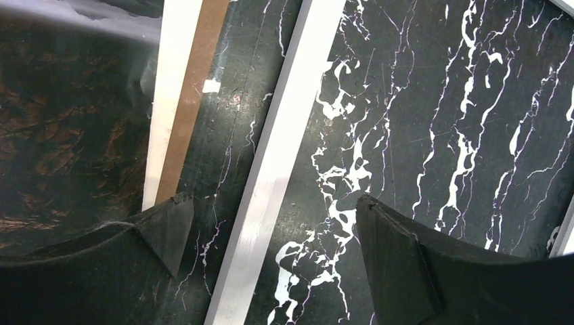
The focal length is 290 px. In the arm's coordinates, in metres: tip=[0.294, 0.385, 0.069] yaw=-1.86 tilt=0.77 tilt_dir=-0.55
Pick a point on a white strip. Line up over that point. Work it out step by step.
White strip: at (281, 120)
Spot straight below the gripper: (258, 184)
Error right in the image ≈ 0.016 m
Error up in the image ≈ 0.041 m
Image right, in the arm's axes = (cos(yaw), sin(yaw)) = (cos(-1.86), sin(-1.86)) = (-0.285, -0.958)
Image up, in the arm's axes = (-sin(yaw), cos(yaw)) = (0.958, -0.285)
Move = error right × image right + error up × image up = 0.016 × (-0.285, -0.958) + 0.041 × (0.958, -0.285) = (0.035, -0.027) m
Goal = tip + move = (0.294, 0.385) + (0.035, -0.027) = (0.329, 0.358) m
Distance to move = √(0.035² + (-0.027)²) = 0.044 m
Already lined up (within 0.02 m)? 0.044 ≥ 0.02, so no
